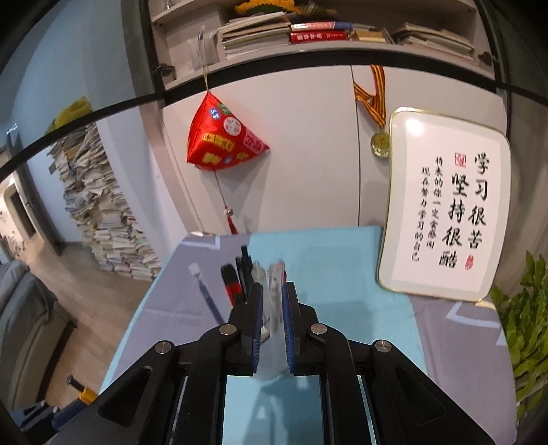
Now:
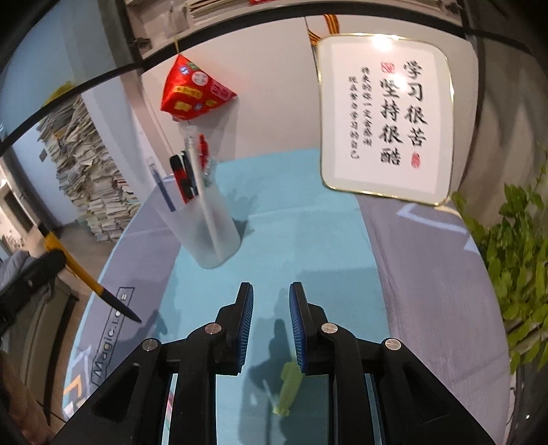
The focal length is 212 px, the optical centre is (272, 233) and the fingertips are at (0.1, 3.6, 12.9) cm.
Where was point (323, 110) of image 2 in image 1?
[390, 204]
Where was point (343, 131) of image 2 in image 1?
[408, 231]
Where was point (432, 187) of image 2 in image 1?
[477, 287]
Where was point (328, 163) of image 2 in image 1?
[387, 264]
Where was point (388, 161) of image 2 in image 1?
[445, 264]
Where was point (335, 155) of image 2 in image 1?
[396, 255]
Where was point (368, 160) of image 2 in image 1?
[427, 262]
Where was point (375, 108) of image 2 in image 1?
[444, 207]
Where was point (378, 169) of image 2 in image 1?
[435, 272]
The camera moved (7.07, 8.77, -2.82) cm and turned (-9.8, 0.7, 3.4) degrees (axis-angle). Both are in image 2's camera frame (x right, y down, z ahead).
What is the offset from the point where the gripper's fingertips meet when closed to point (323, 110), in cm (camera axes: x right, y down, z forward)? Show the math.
Same point in image 1: (390, 204)
Lens distortion: too large to triangulate
Depth ≈ 25.2 cm
Right of the camera ≈ 7.1 cm
Down from the camera ≈ -17.1 cm
From the fingertips = (right, down, depth) - fingertips = (7.1, -17.1, 25.2) - (0.1, 3.6, 12.9) = (7.0, -20.7, 12.3) cm
Is that point where the fingertips would close? no
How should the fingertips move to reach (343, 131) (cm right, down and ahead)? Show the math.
Same point in image 1: (408, 231)
Lens distortion: too large to triangulate
Depth ≈ 25.2 cm
Right of the camera ≈ 9.6 cm
Down from the camera ≈ -13.9 cm
From the fingertips = (right, down, depth) - fingertips = (9.6, -13.9, 25.2) - (0.1, 3.6, 12.9) = (9.5, -17.5, 12.3) cm
Is that point where the fingertips would close? no
